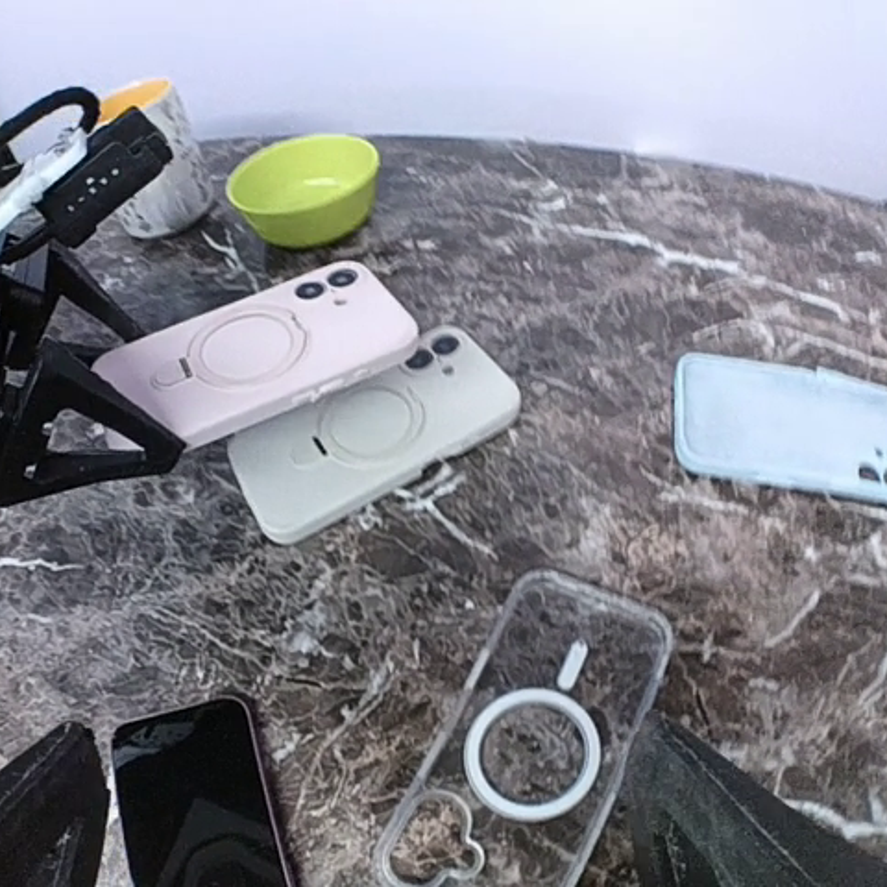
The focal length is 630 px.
In the camera image, if the gripper moves a little to the right, is it moving toward or away from the black phone?
A. toward B. away from
Answer: B
With respect to the black phone, does a leftward slide of the gripper in the camera image move it toward it or away from it?
A. toward it B. away from it
Answer: A
